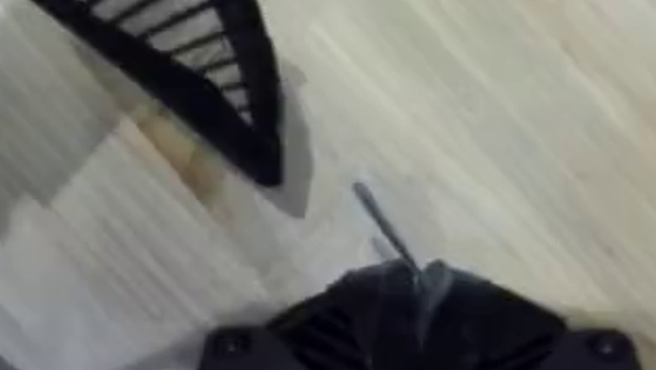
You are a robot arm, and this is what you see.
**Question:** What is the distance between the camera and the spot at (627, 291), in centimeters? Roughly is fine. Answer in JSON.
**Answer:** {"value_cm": 27}

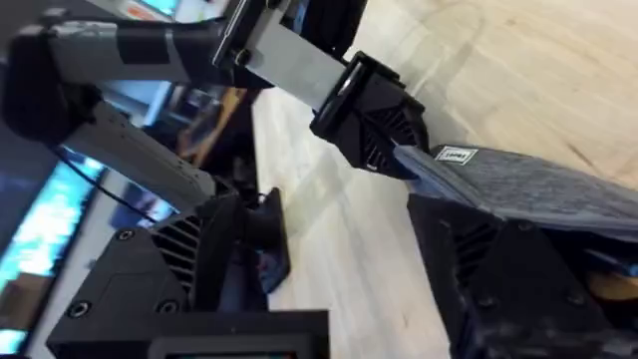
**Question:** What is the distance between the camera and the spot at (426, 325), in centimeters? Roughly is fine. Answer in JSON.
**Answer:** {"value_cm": 34}

